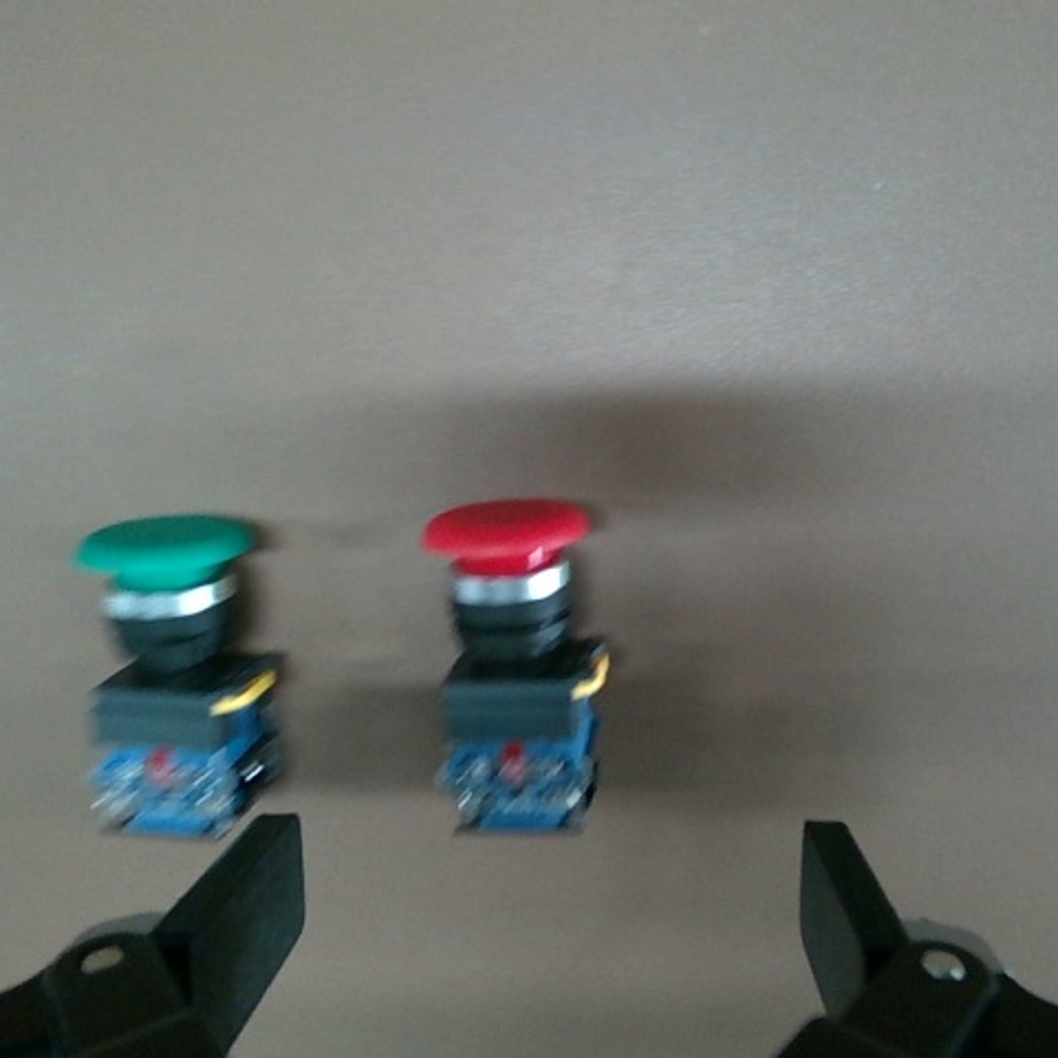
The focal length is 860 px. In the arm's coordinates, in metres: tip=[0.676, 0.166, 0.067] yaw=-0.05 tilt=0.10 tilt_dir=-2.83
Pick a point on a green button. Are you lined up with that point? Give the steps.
Green button: pixel (173, 552)
Where the gripper would land: (586, 750)
Gap right in the image: about -0.097 m
Gap up in the image: about 0.050 m
Image right, in the arm's axes = (cos(yaw), sin(yaw)) = (cos(-0.05), sin(-0.05)) = (0.999, -0.050)
Image up, in the arm's axes = (-sin(yaw), cos(yaw)) = (0.050, 0.999)
Move = gap right * image right + gap up * image up = -0.097 * (0.999, -0.050) + 0.050 * (0.050, 0.999) = (-0.094, 0.055) m
Target = tip + move = (0.676, 0.166) + (-0.094, 0.055) = (0.582, 0.221) m
Length of the move = sqrt((-0.094)^2 + 0.055^2) = 0.109 m
Lined up (within 0.02 m)? 0.109 >= 0.02, so no
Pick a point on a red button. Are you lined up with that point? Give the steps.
Red button: pixel (501, 538)
Where the gripper would land: (586, 750)
Gap right in the image: about -0.017 m
Gap up in the image: about 0.054 m
Image right, in the arm's axes = (cos(yaw), sin(yaw)) = (cos(-0.05), sin(-0.05)) = (0.999, -0.050)
Image up, in the arm's axes = (-sin(yaw), cos(yaw)) = (0.050, 0.999)
Move = gap right * image right + gap up * image up = -0.017 * (0.999, -0.050) + 0.054 * (0.050, 0.999) = (-0.014, 0.055) m
Target = tip + move = (0.676, 0.166) + (-0.014, 0.055) = (0.662, 0.221) m
Length of the move = sqrt((-0.014)^2 + 0.055^2) = 0.057 m
Lined up (within 0.02 m)? 0.057 >= 0.02, so no
